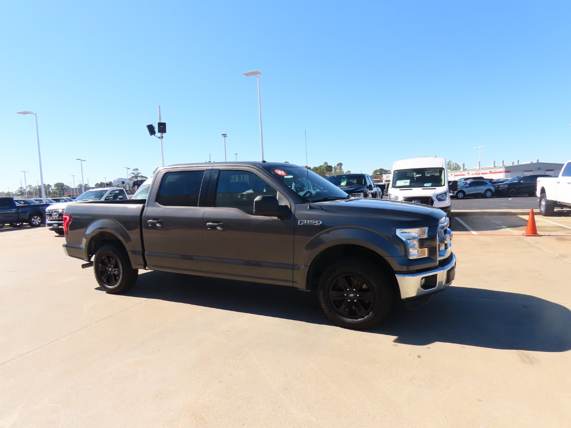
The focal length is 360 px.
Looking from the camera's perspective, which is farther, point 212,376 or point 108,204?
point 108,204

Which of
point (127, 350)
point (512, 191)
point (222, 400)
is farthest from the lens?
point (512, 191)

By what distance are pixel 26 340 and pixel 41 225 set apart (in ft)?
63.7

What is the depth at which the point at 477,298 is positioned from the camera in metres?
4.80

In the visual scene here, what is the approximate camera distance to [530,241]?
8.67m

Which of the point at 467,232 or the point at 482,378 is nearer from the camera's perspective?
the point at 482,378

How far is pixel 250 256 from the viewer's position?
4.36 m

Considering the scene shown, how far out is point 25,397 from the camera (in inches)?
115

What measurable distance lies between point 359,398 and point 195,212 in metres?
2.98

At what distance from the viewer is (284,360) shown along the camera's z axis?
3381 millimetres

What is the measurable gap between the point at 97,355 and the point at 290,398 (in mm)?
2046

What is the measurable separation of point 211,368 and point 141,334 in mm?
1225

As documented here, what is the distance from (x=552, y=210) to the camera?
43.8 ft

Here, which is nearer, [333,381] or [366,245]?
[333,381]

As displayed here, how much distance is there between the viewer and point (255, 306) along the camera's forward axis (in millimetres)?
4875

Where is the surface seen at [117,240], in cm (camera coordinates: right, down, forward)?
(-259, 42, 562)

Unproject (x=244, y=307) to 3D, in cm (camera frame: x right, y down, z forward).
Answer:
(-55, 124, 481)

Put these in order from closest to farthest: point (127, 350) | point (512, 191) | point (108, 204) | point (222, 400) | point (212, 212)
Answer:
point (222, 400) → point (127, 350) → point (212, 212) → point (108, 204) → point (512, 191)

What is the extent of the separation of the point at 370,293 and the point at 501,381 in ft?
4.38

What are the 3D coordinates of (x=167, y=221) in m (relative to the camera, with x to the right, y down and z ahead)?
(-1.59, 0.10, 4.91)

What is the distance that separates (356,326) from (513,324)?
173cm

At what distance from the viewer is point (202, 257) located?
469cm

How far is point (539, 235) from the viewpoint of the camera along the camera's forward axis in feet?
30.7
